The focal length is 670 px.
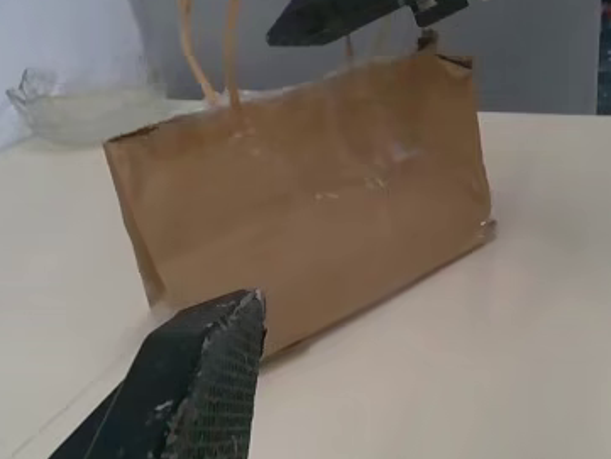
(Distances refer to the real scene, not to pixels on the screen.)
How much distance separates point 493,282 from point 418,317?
0.165ft

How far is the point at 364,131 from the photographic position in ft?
1.179

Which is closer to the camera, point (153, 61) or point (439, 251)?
point (439, 251)

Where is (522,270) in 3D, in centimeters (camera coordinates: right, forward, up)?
(12.5, 37.4, -2.4)

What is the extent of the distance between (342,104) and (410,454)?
0.181 metres

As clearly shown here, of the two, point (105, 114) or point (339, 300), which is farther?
point (105, 114)

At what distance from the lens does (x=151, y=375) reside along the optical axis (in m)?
0.074

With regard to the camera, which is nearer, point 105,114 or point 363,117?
point 363,117

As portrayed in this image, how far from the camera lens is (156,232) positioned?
1.081 ft

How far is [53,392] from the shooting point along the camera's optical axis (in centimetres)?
36.8

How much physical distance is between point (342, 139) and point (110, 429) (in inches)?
11.82

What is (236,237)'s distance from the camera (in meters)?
0.340

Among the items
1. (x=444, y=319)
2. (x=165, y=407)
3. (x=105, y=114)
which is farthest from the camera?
(x=105, y=114)

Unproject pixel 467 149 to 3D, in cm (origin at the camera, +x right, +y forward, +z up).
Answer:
(9.3, 37.6, 4.5)

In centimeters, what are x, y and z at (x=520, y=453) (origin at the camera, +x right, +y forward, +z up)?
(8.7, 26.0, -9.1)

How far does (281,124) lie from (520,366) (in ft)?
0.556

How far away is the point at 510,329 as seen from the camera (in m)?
0.330

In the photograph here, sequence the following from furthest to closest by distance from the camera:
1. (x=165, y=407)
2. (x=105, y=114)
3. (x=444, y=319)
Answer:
(x=105, y=114)
(x=444, y=319)
(x=165, y=407)

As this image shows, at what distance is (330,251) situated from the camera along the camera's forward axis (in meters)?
0.355

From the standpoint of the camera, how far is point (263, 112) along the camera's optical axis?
34.5cm

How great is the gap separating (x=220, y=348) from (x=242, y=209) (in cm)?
26.4

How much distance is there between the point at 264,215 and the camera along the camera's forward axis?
346 mm

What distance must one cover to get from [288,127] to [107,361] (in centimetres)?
16.4
